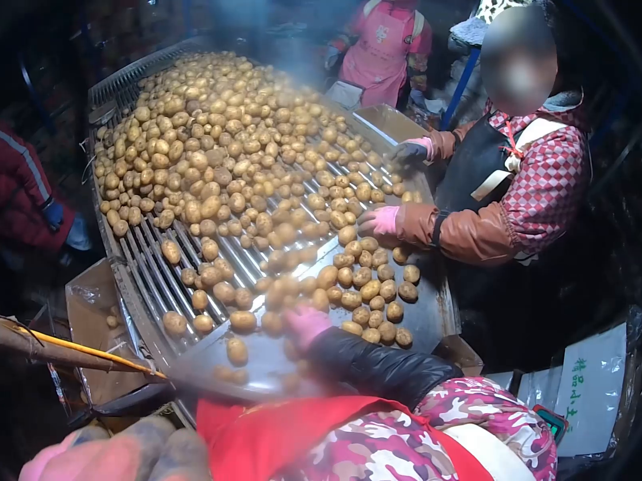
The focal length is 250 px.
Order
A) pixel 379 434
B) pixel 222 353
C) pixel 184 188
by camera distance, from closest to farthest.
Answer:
pixel 379 434 → pixel 222 353 → pixel 184 188

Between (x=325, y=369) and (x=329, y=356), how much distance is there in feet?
0.14

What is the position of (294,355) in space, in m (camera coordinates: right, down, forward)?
(-0.060, 0.272, 0.537)

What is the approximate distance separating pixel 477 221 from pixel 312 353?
1.447ft

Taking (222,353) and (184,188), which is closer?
(222,353)

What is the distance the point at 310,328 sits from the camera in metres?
0.50

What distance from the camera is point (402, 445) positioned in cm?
14.2

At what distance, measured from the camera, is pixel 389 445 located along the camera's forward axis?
14.5 cm

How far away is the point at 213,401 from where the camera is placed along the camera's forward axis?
48.6cm

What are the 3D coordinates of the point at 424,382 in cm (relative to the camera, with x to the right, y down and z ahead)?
(15.1, 20.2, 28.9)

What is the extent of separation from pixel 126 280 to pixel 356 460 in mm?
685

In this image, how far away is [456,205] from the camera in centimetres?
57.8

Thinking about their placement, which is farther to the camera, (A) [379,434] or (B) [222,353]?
(B) [222,353]

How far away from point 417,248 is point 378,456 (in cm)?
65.3

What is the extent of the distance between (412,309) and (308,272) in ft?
1.03

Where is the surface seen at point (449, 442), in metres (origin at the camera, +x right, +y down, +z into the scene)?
(0.116, 0.176, 0.140)

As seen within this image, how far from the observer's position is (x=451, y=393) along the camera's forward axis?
22.4 cm

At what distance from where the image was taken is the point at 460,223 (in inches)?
18.17

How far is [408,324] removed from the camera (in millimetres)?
627

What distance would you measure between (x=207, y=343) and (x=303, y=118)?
833mm

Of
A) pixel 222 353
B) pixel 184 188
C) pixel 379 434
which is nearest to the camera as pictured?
pixel 379 434

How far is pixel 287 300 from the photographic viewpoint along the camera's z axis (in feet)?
1.90
